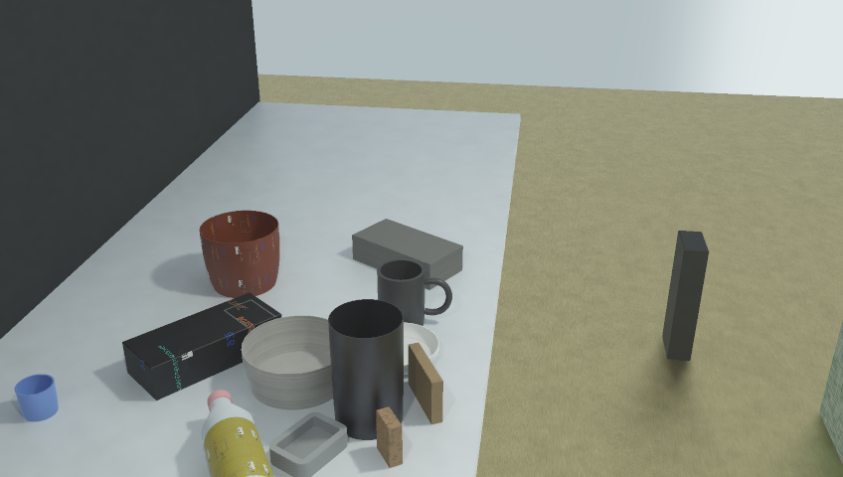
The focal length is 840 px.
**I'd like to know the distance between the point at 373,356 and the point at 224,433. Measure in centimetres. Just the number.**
19.0

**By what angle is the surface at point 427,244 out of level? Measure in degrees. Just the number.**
0

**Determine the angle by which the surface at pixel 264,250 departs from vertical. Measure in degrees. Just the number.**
1

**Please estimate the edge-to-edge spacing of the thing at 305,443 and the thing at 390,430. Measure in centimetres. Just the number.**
3.7

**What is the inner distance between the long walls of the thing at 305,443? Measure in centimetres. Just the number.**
4.4

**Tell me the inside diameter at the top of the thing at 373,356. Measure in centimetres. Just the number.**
8.8

